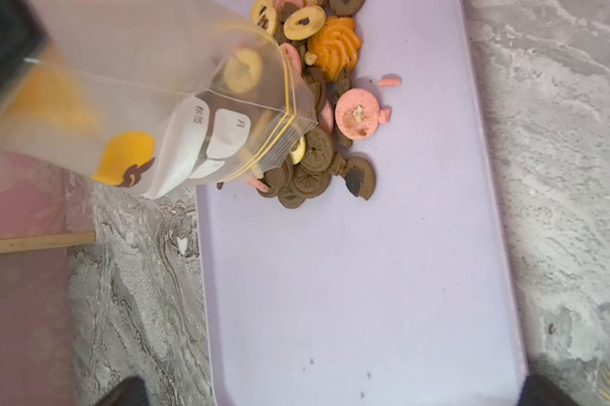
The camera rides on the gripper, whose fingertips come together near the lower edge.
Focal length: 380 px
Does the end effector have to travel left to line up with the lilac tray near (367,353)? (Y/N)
N

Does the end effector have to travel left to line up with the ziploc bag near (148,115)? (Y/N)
Y

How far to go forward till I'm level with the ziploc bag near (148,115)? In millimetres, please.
Around 58 mm

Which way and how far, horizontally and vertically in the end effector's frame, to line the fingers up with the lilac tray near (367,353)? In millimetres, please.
Right: 24 mm, then down: 118 mm

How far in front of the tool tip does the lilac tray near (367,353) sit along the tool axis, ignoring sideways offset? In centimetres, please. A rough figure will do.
Around 11 cm

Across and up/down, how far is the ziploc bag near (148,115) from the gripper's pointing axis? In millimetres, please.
Left: 60 mm, then up: 50 mm

